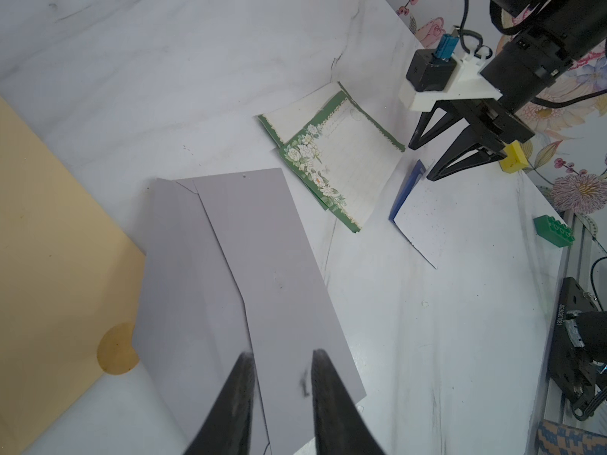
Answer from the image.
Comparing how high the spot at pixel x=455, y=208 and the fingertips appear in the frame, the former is higher.
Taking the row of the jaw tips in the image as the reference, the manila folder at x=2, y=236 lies above it.
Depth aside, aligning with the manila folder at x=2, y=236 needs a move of 0.183 meters to the left and 0.005 meters up.
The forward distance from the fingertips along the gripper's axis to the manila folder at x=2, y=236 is 0.081 meters.
